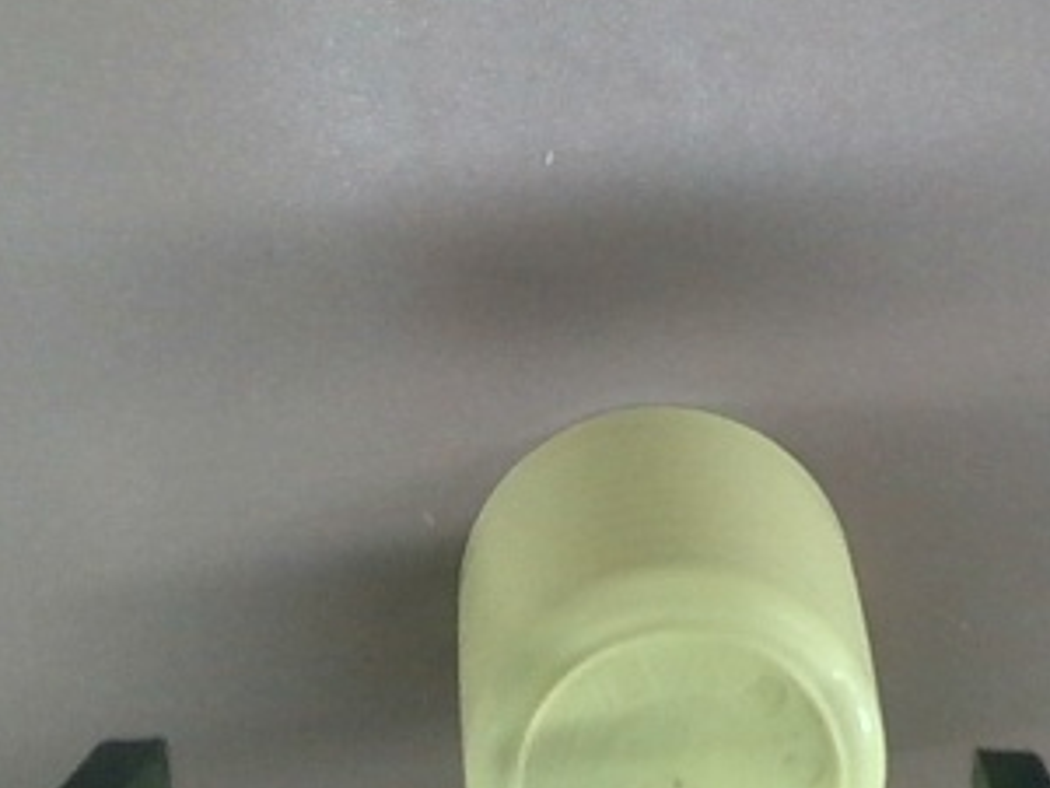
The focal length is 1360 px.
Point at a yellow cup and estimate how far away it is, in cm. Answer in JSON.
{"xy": [670, 670], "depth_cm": 17.7}
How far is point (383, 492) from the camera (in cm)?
25.8
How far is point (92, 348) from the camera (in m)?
0.254
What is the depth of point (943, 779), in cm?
26.6
